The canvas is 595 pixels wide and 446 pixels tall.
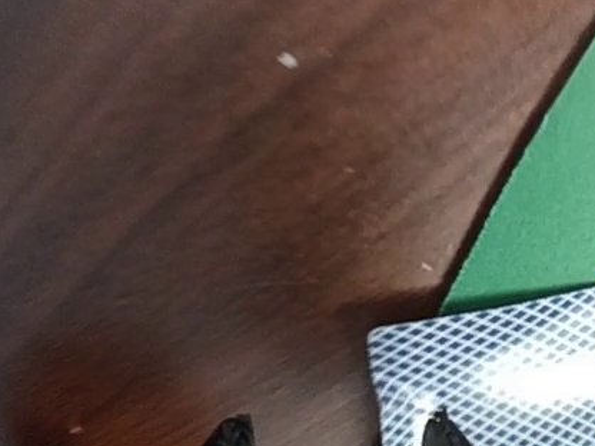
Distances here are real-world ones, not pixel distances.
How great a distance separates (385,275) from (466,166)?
0.031m

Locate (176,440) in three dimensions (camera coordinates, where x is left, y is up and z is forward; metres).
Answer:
(0.036, -0.065, 0.131)

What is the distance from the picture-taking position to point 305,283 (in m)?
0.112

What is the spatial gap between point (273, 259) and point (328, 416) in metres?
0.046

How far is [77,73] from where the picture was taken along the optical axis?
10.5 cm

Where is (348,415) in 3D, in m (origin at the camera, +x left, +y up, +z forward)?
(-0.013, -0.051, 0.121)

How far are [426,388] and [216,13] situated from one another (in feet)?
0.324

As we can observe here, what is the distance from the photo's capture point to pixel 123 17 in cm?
10.1

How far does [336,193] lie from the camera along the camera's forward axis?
10.5 centimetres

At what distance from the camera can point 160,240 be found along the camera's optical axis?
0.373 feet

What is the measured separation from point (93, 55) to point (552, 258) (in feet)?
0.390

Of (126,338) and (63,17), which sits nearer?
(63,17)

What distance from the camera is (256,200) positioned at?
0.108 meters

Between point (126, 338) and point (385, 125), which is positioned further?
point (126, 338)

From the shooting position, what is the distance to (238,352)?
119mm

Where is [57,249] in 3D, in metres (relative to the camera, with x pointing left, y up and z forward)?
(0.064, -0.008, 0.118)

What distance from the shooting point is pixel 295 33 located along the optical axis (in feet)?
0.319

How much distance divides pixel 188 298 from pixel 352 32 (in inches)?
2.90

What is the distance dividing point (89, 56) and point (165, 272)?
5.6 cm

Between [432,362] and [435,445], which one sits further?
[432,362]

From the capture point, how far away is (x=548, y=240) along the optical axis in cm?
10.0
